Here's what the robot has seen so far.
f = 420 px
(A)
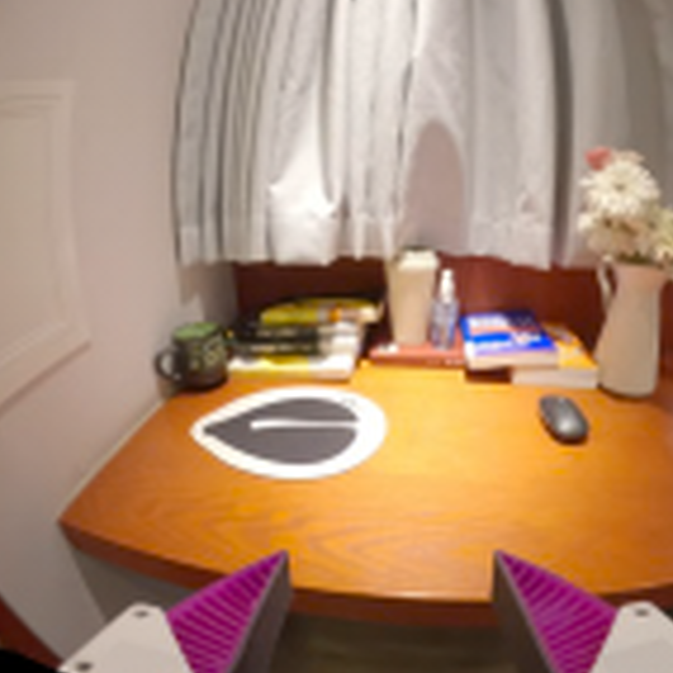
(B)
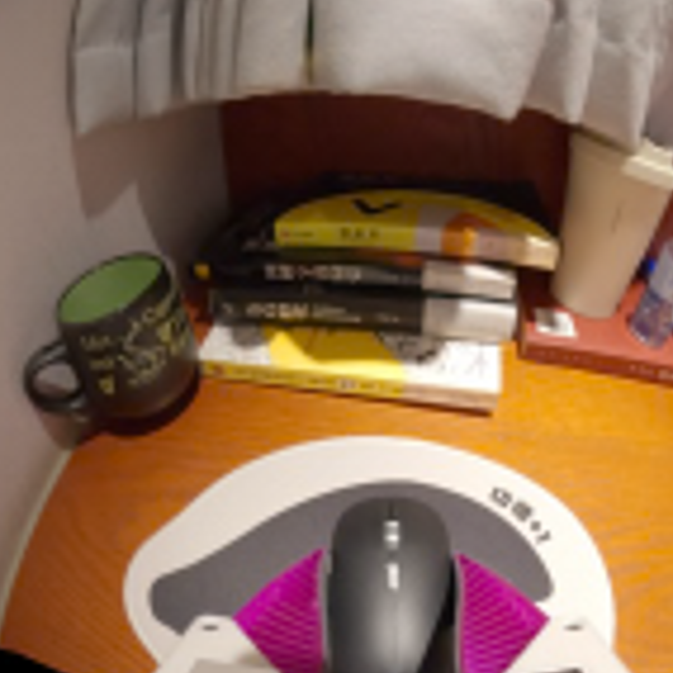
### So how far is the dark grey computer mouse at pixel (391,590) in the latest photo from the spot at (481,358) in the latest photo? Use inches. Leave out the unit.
7

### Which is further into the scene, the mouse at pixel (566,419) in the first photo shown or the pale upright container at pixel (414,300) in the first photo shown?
pale upright container

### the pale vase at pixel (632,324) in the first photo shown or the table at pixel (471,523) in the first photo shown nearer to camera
table

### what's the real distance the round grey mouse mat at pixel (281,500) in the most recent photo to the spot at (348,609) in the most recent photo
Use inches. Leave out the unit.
5

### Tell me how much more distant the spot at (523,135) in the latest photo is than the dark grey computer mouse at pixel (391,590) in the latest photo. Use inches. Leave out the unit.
9

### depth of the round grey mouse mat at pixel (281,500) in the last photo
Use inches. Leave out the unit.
9

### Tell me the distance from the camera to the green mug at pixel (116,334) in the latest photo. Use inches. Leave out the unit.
8

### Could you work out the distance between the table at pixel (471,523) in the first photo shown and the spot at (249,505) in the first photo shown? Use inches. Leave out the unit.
9

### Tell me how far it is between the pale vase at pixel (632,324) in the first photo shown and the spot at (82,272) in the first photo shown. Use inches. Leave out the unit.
31

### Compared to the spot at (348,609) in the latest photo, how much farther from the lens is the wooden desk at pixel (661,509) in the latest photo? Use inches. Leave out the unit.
3

